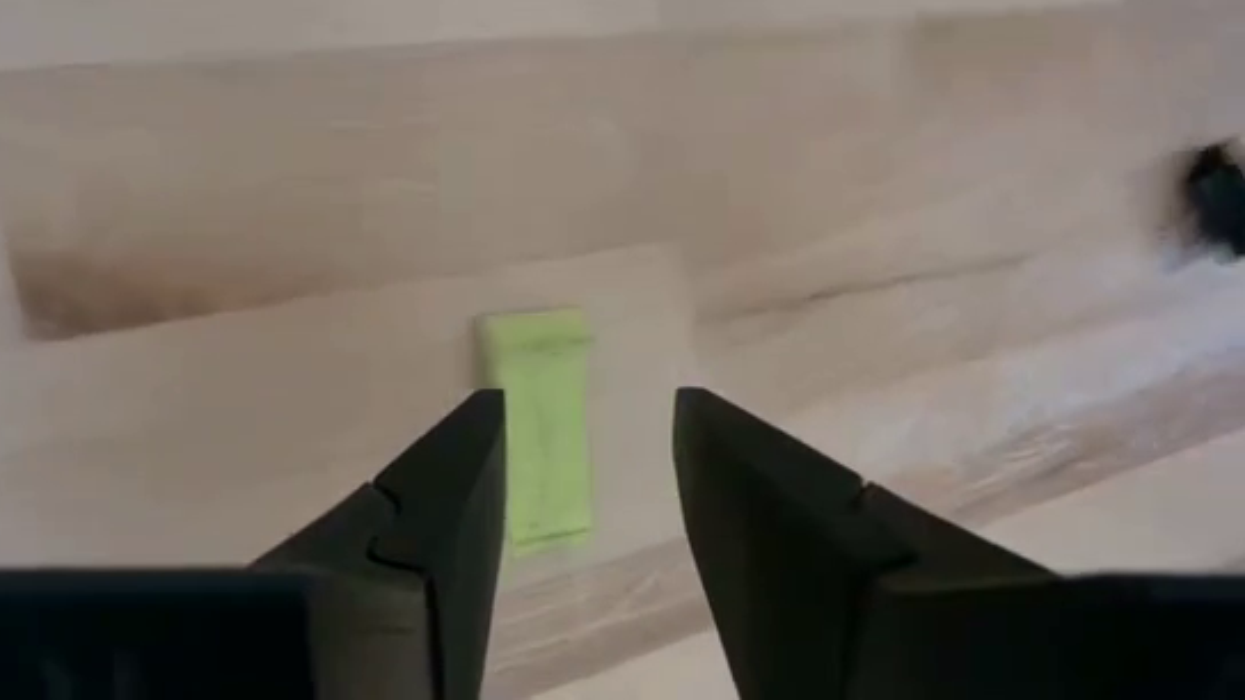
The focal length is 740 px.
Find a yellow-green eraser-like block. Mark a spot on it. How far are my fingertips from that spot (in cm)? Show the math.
Where the fingertips would meet: pixel (588, 417), depth ≈ 10.9 cm
Yellow-green eraser-like block: pixel (536, 344), depth ≈ 15.9 cm
Forward = object depth - fingertip depth = 15.9 - 10.9 = 5.0 cm
Right of the fingertips ≈ -0.6 cm
Down from the fingertips ≈ -0.7 cm
Total distance = sqrt(forward^2 + right^2 + down^2) = sqrt(5.0^2 + (-0.6)^2 + (-0.7)^2) = 5.1 cm
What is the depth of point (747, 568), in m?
0.077
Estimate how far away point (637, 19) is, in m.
0.168
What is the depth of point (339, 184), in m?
0.145
